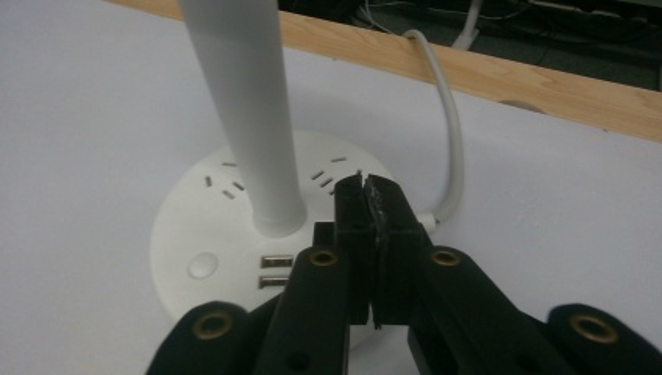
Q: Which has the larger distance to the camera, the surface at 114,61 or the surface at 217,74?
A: the surface at 114,61
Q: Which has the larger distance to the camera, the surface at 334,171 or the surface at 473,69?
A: the surface at 473,69
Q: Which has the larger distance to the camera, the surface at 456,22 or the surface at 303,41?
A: the surface at 456,22
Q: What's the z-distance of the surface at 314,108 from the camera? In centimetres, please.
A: ~24.6cm
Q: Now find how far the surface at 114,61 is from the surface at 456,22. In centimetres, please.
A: ~172.7cm
